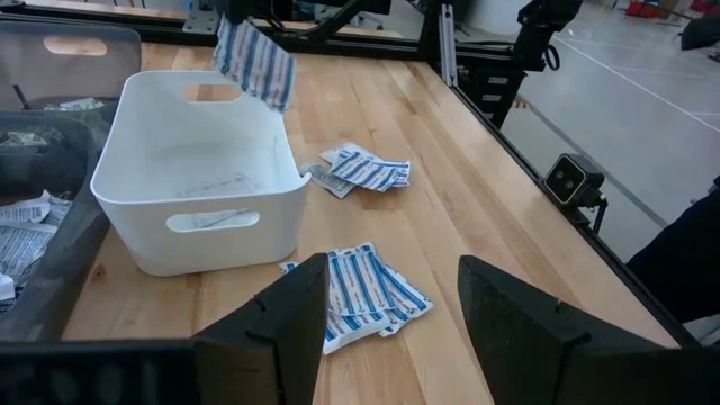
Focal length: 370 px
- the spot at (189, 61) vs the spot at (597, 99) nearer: The spot at (189, 61)
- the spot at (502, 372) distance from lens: 7.9 centimetres
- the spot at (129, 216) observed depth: 22.2 centimetres
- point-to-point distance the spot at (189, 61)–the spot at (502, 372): 63.1 centimetres
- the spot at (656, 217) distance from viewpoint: 195.4 centimetres
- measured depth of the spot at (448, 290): 30.6 centimetres
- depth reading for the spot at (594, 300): 32.2 centimetres
